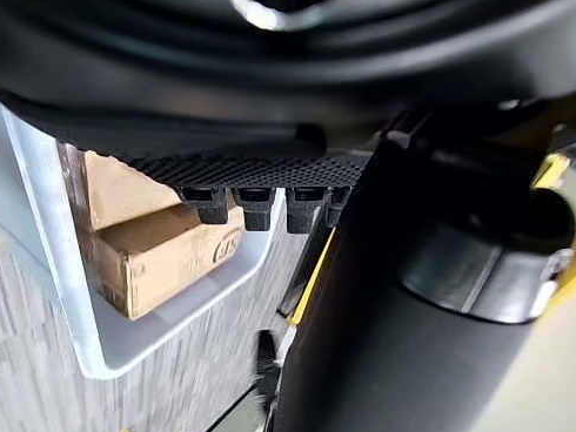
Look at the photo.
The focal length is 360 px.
Any idea how far the surface at [49, 245] is from the surface at [211, 121]? Use a full sentence. Answer: distance from the surface at [49, 245] to the surface at [211, 121] is roughly 33.3 cm
Any idea how far the surface at [27, 303] is from the surface at [361, 397]? Use a full sentence. Answer: distance from the surface at [27, 303] to the surface at [361, 397] is roughly 99.6 cm
Any idea how far the surface at [89, 392] is from the surface at [95, 339]? Use a full sentence. Answer: distance from the surface at [89, 392] to the surface at [95, 339] is roughly 95.9 cm
Estimate how far from the lens the surface at [95, 339] is. Use a full sentence. Answer: Relative to the camera, the surface at [95, 339] sits at a depth of 41.4 cm.
Between the surface at [128, 26] and the surface at [27, 303], what's closest to the camera? Use a full sentence. Answer: The surface at [128, 26] and the surface at [27, 303] differ in depth, and the closer of them is the surface at [128, 26].
Of the surface at [49, 245] and the surface at [211, 121], which is a longer way from the camera? Use a full sentence. Answer: Comparing how far the surface at [49, 245] and the surface at [211, 121] are from the camera, the farther is the surface at [49, 245].
How do the surface at [89, 392] and the surface at [361, 397] compare, which is closer to the camera? Use a full sentence. Answer: Looking at the surface at [89, 392] and the surface at [361, 397], the camera sits closer to the surface at [361, 397].
